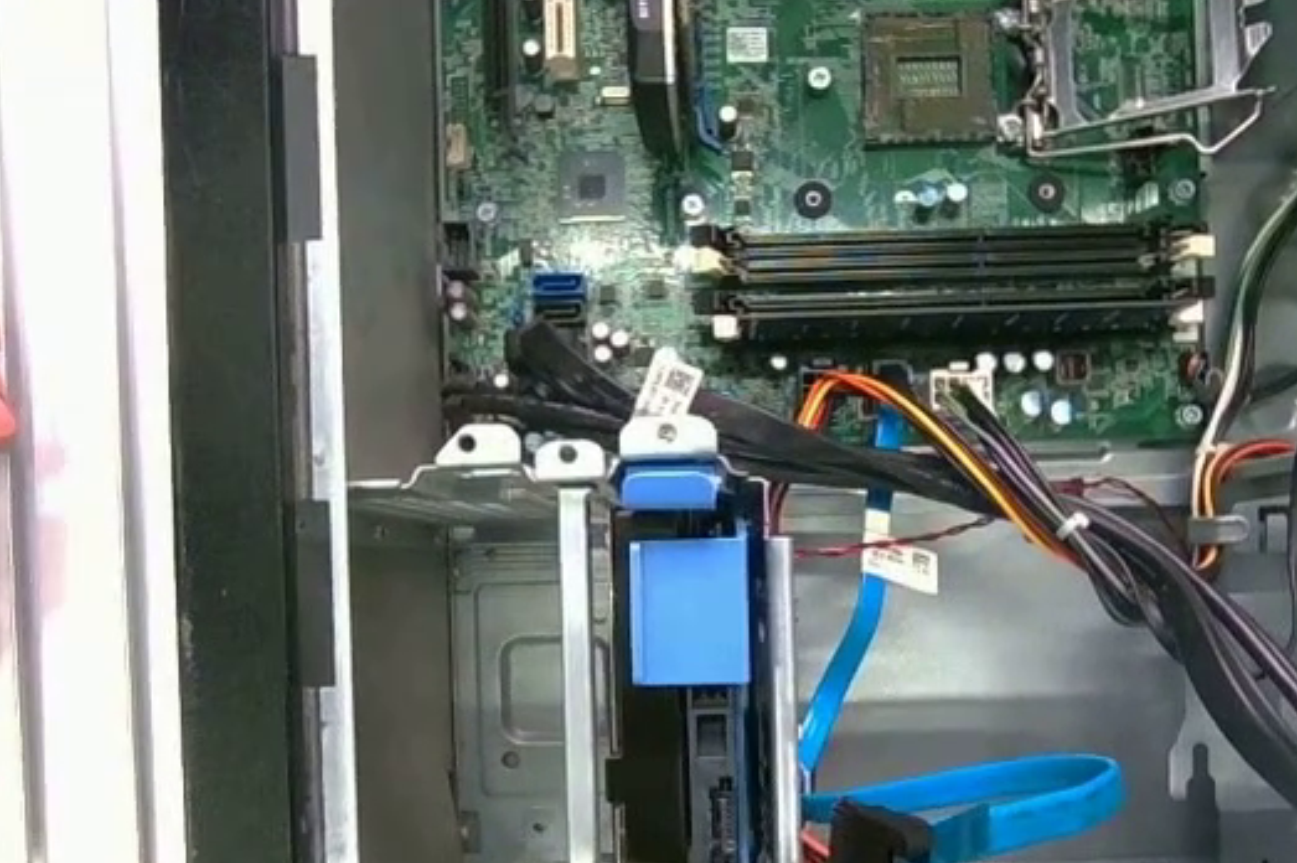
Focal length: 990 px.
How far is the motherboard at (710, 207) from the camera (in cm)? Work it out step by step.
Physical size: about 24.5 cm
Opposite edges: (445, 207), (1204, 207)
Size in the image = 1204 - 445 = 759 px
Distance = focal length * physical size / size in the image = 990 * 24.5 / 759 = 32.0 cm
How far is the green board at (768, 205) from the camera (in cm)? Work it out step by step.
Physical size: about 24.2 cm
Opposite edges: (450, 205), (1199, 205)
Size in the image = 1199 - 450 = 749 px
Distance = focal length * physical size / size in the image = 990 * 24.2 / 749 = 32.0 cm
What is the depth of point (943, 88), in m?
0.316
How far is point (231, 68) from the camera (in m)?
0.162
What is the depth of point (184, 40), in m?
0.162
